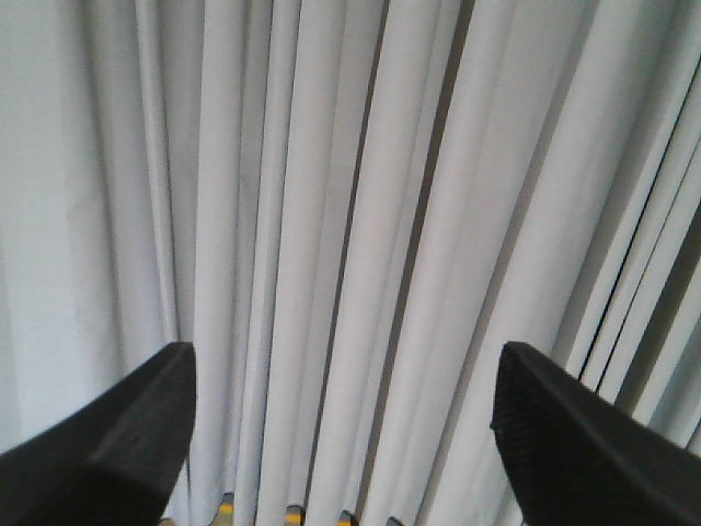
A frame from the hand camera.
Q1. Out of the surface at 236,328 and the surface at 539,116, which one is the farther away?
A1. The surface at 236,328 is farther.

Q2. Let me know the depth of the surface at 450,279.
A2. The surface at 450,279 sits about 861 mm away.

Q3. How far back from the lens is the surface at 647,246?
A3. That's 764 mm.

